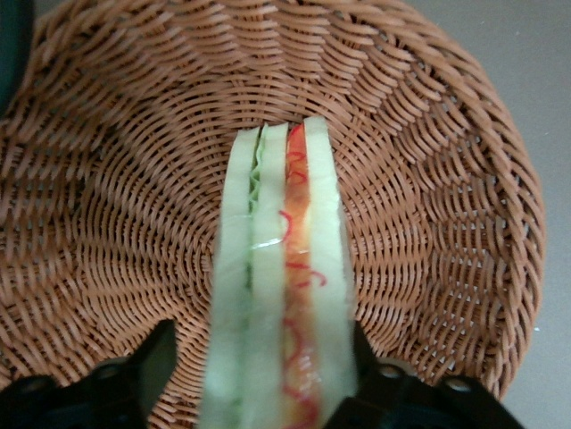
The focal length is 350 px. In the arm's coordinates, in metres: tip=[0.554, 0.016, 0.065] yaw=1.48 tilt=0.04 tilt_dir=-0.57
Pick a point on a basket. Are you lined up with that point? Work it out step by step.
Basket: pixel (137, 94)
Where the gripper would land: (262, 330)
Error right in the image ≈ -0.067 m
Error up in the image ≈ 0.113 m
Image right, in the arm's axes = (cos(yaw), sin(yaw)) = (cos(1.48), sin(1.48)) = (0.091, 0.996)
Image up, in the arm's axes = (-sin(yaw), cos(yaw)) = (-0.996, 0.091)
Move = error right * image right + error up * image up = -0.067 * (0.091, 0.996) + 0.113 * (-0.996, 0.091) = (-0.119, -0.056) m
Goal = tip + move = (0.554, 0.016) + (-0.119, -0.056) = (0.435, -0.040) m
Distance to move = sqrt((-0.119)^2 + (-0.056)^2) = 0.132 m
Lined up (within 0.02 m)? 0.132 >= 0.02, so no
